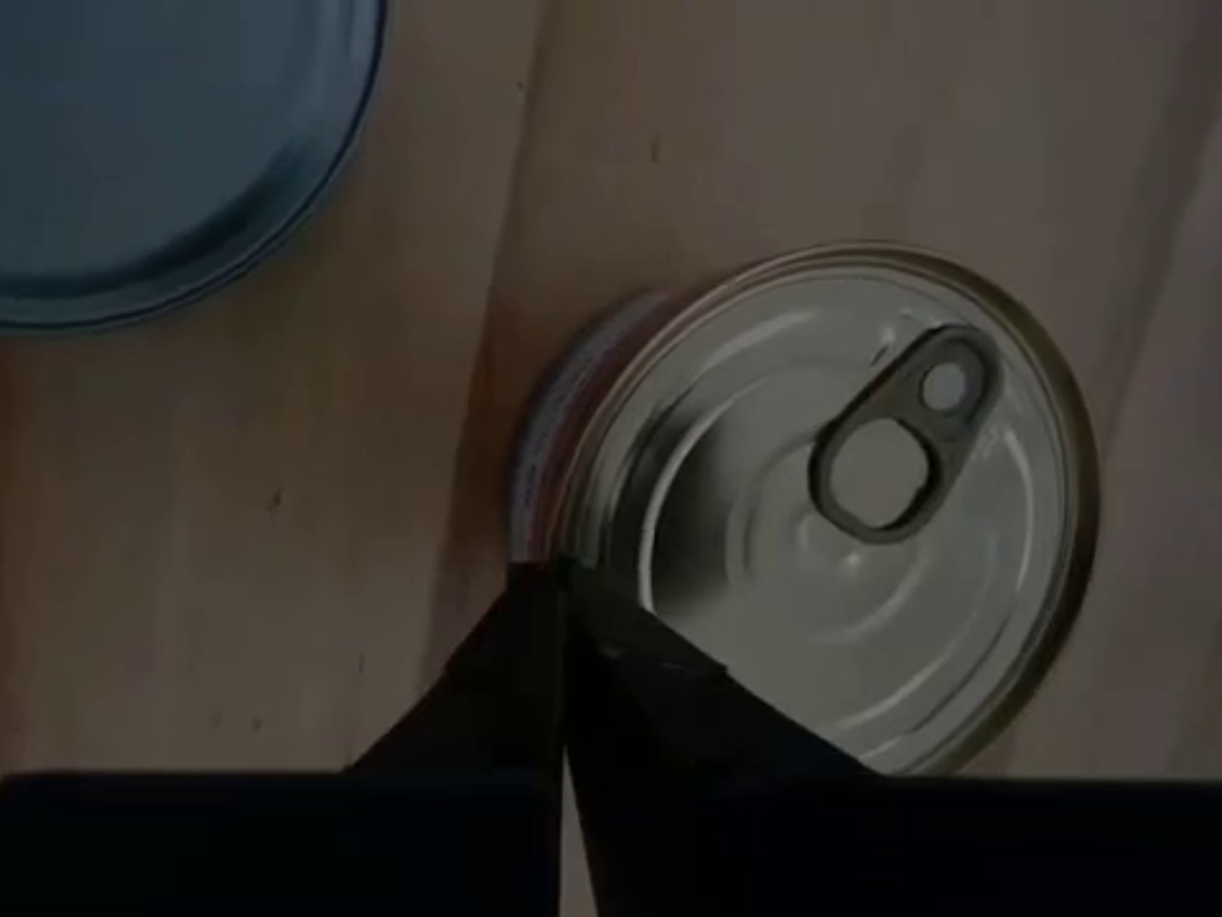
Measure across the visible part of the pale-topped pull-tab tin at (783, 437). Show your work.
Actual size ≈ 8.4 cm
Edge pixels: (596, 328), (1075, 608)
Size in the image = √((1075 - 596)² + (608 - 328)²) = 555 px
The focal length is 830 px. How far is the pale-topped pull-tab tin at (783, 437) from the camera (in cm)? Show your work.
Distance from the camera = focal length · actual size / size in the image = 830 · 8.4 / 555 = 12.6 cm
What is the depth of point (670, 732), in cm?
6.4
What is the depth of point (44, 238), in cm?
9.2
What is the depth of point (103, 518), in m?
0.131
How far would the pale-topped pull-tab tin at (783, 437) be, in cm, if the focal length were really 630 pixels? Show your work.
Distance from the camera = focal length · actual size / size in the image = 630 · 8.4 / 555 = 9.5 cm
